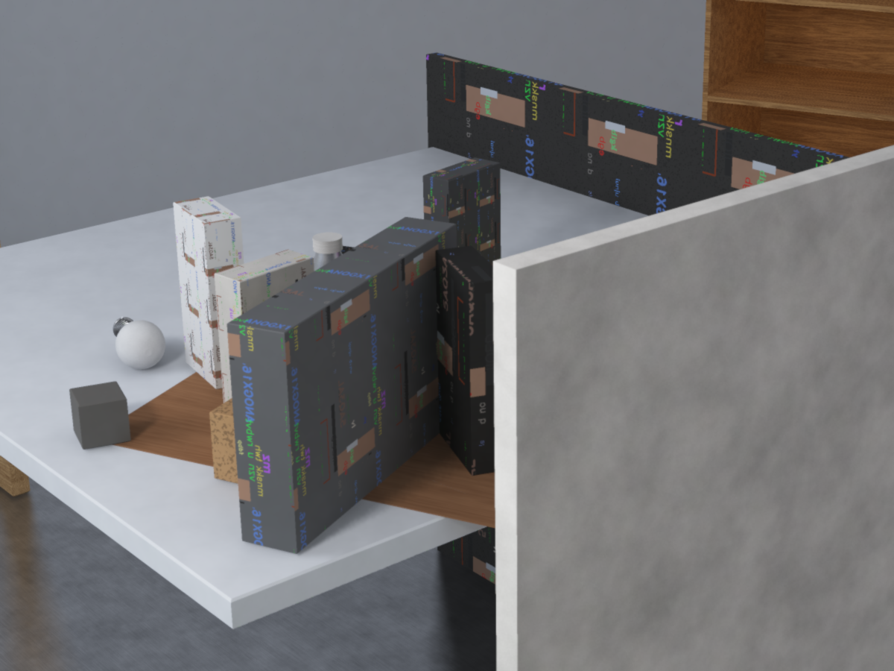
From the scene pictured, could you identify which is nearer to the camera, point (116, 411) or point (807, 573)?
point (807, 573)

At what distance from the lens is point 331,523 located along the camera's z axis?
1.50 m

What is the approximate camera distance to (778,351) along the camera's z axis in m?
1.15

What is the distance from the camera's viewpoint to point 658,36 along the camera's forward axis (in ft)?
15.40

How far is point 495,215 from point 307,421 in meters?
0.60

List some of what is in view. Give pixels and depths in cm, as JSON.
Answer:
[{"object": "box", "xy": [198, 263], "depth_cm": 175.1}, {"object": "bulb", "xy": [138, 342], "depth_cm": 180.9}]

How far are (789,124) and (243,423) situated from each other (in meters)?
2.39

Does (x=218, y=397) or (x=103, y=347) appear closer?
(x=218, y=397)

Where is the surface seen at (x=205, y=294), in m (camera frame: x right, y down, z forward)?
(-0.245, -0.041, 1.750)

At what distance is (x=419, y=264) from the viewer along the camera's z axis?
1575 mm

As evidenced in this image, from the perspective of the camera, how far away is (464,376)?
1.56 metres

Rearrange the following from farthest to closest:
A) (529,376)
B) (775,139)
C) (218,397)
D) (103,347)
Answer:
(775,139) → (103,347) → (218,397) → (529,376)

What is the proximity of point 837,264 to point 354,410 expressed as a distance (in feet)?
1.63

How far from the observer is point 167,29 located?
14.190 ft

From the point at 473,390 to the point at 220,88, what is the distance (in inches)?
118.24

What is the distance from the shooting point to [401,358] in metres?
1.57

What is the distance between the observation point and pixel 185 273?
1.79 meters

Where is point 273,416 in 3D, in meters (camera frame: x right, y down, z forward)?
(-0.142, 0.066, 1.412)
